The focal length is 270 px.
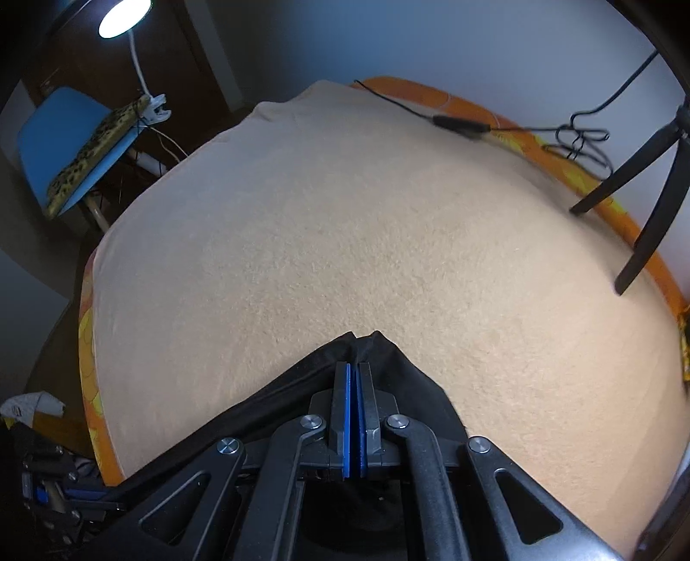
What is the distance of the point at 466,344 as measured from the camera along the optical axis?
15.0cm

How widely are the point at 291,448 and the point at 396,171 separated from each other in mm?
227

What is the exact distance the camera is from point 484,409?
0.131 metres

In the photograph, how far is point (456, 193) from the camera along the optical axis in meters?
0.200

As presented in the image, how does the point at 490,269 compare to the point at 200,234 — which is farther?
the point at 200,234

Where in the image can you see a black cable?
(466, 123)

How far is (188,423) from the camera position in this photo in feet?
0.505

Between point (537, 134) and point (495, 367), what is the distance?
0.885ft

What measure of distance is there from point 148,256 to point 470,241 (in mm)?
312

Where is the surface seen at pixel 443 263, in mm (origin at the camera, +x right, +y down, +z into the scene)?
(68, -21, 176)

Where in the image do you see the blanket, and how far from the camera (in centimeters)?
(367, 215), 20.4 centimeters

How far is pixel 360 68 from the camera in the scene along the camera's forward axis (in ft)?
1.162

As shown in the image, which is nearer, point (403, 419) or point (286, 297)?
point (403, 419)

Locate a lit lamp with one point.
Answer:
(123, 17)

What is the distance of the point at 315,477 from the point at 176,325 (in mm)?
185

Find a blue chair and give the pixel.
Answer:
(73,143)

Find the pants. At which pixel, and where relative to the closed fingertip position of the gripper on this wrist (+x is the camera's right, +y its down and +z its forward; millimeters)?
[301,388], offset (-25, 16, 11)

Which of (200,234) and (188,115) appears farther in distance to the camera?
(188,115)

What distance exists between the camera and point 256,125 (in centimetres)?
29.8

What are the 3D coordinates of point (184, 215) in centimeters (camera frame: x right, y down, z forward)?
(-17.7, -8.6, 24.6)

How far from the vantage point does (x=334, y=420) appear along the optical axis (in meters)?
0.077

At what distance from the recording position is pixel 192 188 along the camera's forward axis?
10.40 inches

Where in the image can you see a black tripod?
(666, 198)
